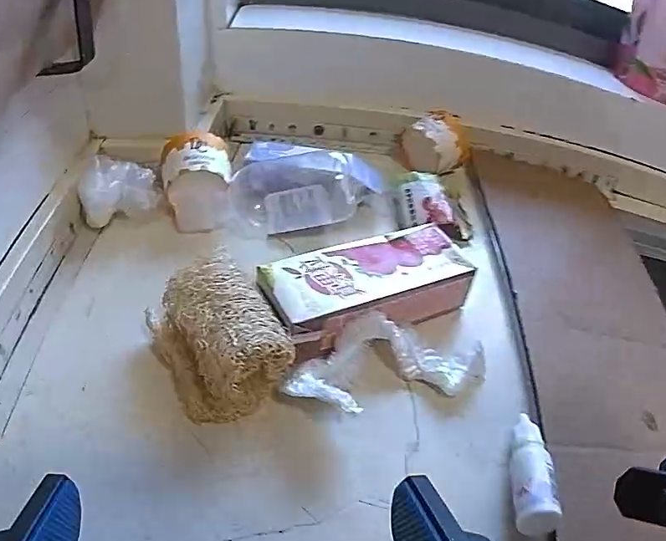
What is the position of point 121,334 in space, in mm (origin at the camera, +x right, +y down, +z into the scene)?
(-128, 38, 295)

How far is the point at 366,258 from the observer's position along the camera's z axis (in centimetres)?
31.8

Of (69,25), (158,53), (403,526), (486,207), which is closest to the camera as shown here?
(403,526)

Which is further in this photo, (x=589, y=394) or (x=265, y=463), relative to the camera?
(x=589, y=394)

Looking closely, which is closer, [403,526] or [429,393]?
[403,526]

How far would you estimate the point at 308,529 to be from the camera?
220 mm

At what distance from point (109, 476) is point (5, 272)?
14.7 centimetres

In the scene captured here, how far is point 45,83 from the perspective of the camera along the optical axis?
0.308m

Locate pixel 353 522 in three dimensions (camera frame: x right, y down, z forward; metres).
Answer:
(0.013, 0.118, 0.226)

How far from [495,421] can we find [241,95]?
37.3 centimetres

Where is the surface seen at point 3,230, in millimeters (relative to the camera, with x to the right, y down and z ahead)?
(-204, -32, 278)

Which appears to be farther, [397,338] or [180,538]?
[397,338]

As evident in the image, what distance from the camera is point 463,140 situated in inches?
17.99

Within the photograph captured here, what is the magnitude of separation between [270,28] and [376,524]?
417 mm

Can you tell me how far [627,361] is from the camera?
0.322 m

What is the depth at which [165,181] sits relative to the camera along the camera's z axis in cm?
36.7

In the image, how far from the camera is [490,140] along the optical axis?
1.654ft

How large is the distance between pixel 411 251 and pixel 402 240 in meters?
0.011

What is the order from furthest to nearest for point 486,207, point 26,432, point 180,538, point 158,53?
point 486,207, point 158,53, point 26,432, point 180,538

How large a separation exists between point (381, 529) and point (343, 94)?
39.5 cm

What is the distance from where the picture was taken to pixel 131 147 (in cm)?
39.9

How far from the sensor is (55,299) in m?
0.309

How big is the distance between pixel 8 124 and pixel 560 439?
38.3 centimetres
